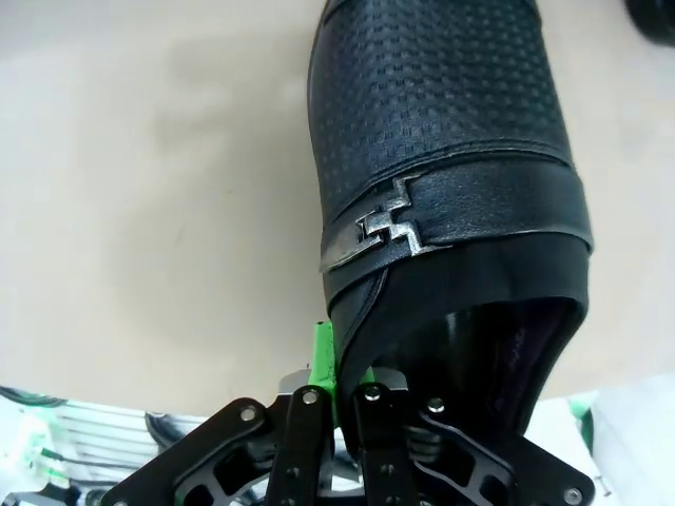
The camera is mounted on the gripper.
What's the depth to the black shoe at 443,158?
Close to 10cm.

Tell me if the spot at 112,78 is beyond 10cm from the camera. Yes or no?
Yes

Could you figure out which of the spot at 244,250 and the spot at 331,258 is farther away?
The spot at 244,250.

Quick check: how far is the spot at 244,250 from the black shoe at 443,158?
Close to 11cm.

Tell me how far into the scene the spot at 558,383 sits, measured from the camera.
Its depth is about 26cm.

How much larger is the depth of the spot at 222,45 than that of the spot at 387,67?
I'd say 3cm.

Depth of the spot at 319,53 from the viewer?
Roughly 13cm from the viewpoint.

